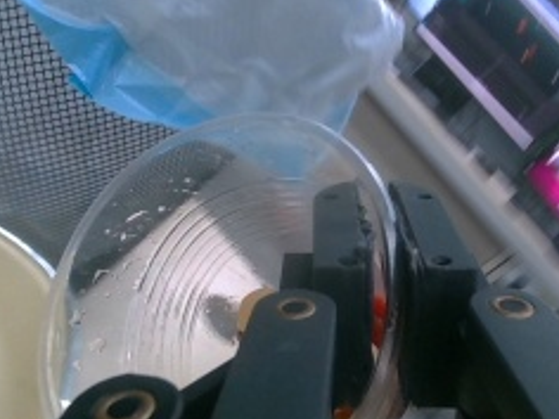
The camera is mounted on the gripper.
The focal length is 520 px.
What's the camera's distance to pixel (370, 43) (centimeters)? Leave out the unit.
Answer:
20.1
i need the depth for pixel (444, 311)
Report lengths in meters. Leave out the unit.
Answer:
0.075
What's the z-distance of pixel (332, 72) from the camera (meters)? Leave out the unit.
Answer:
0.201
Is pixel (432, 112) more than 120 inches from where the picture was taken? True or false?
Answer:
false
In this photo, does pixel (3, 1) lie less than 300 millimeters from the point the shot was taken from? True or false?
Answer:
true
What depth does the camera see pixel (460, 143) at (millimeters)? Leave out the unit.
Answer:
1660
